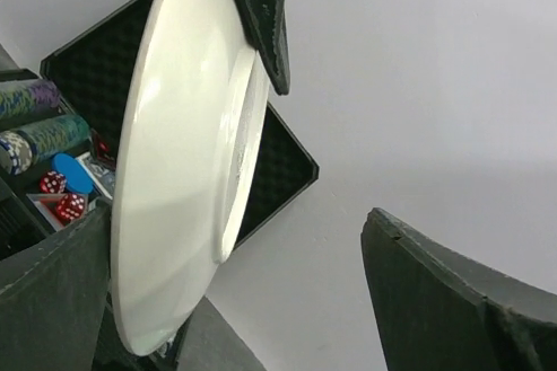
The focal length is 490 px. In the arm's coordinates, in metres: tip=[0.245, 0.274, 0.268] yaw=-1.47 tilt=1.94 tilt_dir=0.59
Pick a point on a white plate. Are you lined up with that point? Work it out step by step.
White plate: pixel (201, 81)
Going straight down, the gripper lands at: (169, 268)
Offset right in the picture: about -0.037 m, after correcting for the viewing angle (in raw pixels, the point is right of the landing spot)
Offset up in the picture: about 0.010 m
Picture right, in the arm's axes = (cos(yaw), sin(yaw)) = (cos(-1.47), sin(-1.47)) = (0.101, -0.995)
Picture up, in the arm's axes = (-sin(yaw), cos(yaw)) = (0.995, 0.101)
Move = offset right * picture right + offset up * picture up = -0.037 * (0.101, -0.995) + 0.010 * (0.995, 0.101) = (0.006, 0.038) m
Target = tip + move = (0.245, 0.274) + (0.006, 0.038) = (0.251, 0.312) m
Distance to move = sqrt(0.006^2 + 0.038^2) = 0.038 m
Lined up (within 0.02 m)? 0.038 >= 0.02, so no
